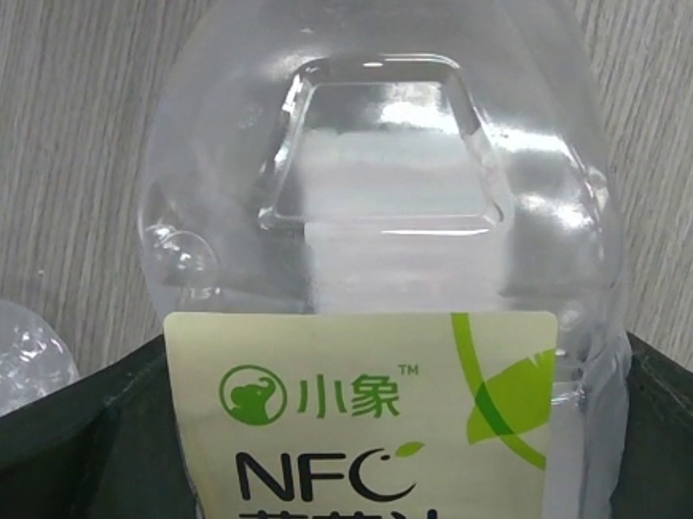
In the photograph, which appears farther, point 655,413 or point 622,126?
point 622,126

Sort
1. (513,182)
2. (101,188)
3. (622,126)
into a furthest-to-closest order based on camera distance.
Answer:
(101,188) > (622,126) > (513,182)

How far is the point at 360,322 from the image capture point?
0.087 meters

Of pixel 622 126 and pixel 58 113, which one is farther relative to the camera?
pixel 58 113

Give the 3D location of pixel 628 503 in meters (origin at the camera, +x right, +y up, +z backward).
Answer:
(0.046, -0.040, -0.108)

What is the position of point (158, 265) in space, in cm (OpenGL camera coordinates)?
(-2.5, -0.1, -9.4)

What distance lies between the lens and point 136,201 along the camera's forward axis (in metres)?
0.254

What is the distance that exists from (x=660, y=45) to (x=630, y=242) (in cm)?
6.3

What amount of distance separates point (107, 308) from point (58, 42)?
9.7 centimetres

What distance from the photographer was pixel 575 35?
0.708ft

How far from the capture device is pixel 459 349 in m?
0.087

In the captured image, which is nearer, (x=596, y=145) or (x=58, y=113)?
(x=596, y=145)

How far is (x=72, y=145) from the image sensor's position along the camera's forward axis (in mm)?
258

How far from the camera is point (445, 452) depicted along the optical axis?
0.308 feet

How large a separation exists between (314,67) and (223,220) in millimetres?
23

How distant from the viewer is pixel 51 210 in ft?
0.864

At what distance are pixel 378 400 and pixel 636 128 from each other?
0.160 meters

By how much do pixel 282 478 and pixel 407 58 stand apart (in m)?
0.059

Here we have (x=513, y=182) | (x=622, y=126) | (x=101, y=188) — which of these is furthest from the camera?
(x=101, y=188)

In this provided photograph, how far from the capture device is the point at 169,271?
94 mm

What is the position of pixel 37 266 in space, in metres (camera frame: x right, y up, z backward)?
(-0.114, -0.003, -0.268)

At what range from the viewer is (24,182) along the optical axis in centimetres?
26.5

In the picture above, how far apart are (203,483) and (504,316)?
0.162 ft
